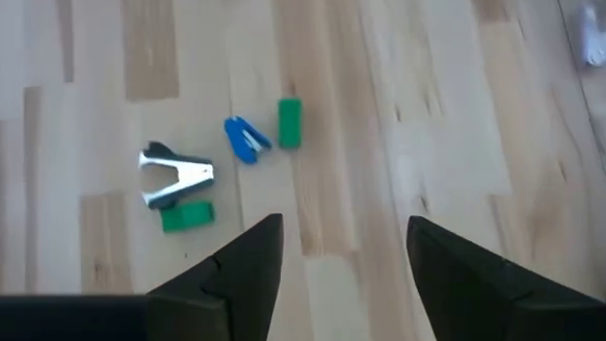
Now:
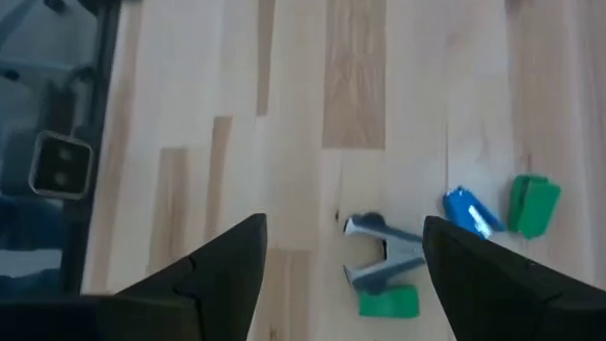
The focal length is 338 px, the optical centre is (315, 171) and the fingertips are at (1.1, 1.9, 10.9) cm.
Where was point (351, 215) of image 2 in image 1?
[142, 150]
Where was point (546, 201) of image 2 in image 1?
[292, 115]
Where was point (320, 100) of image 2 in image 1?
[121, 62]
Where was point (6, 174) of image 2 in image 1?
out of view
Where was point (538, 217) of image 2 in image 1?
[291, 129]
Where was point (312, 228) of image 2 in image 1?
[124, 172]
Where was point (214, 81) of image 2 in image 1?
[19, 56]
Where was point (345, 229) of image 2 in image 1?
[139, 163]
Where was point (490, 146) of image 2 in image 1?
[262, 81]
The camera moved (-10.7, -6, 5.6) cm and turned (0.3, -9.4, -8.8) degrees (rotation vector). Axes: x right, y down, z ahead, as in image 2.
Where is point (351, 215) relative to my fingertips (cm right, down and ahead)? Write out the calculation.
In image 1: (142, 150)
Lens distortion: small
With the camera's turn undone = (142, 150) rotated by (-0.3, 9.4, 8.8) degrees = (212, 133)
Parallax in x = 212 − 351 = -139 px
Pixels from centre = 212 − 315 = -103 px
Depth = (focal length × move right − pixels from centre × move ahead) ÷ parallax = (338 × (-10.7) − (-103) × 5.6) ÷ (-139) = (-3616.6 − (-576.8)) ÷ (-139) = -3039.8 ÷ (-139) = 21.9 cm
Right of the camera = (x − centre x) × depth ÷ focal length = (351 − 315) × 21.9 ÷ 338 = 2.3 cm
Down from the camera = (y − centre y) × depth ÷ focal length = (215 − 171) × 21.9 ÷ 338 = 2.9 cm
From the fingertips = (right, down, depth) − fingertips = (2.3, 2.9, 21.9) − (1.1, 1.9, 10.9) = (1.2, 1.0, 11.0) cm
Would closing now pinch that exact spot? no
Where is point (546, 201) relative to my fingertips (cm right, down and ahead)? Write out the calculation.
In image 1: (292, 115)
Lens distortion: small
With the camera's turn undone = (292, 115) rotated by (-0.3, 9.4, 8.8) degrees = (356, 118)
Parallax in x = 356 − 546 = -190 px
Pixels from centre = 356 − 315 = 41 px
Depth = (focal length × move right − pixels from centre × move ahead) ÷ parallax = (338 × (-10.7) − 41 × 5.6) ÷ (-190) = (-3616.6 − 229.6) ÷ (-190) = -3846.2 ÷ (-190) = 20.2 cm
Right of the camera = (x − centre x) × depth ÷ focal length = (546 − 315) × 20.2 ÷ 338 = 13.8 cm
Down from the camera = (y − centre y) × depth ÷ focal length = (201 − 171) × 20.2 ÷ 338 = 1.8 cm
From the fingertips = (right, down, depth) − fingertips = (13.8, 1.8, 20.2) − (1.1, 1.9, 10.9) = (12.7, -0.1, 9.3) cm
Would closing now pinch that exact spot? no
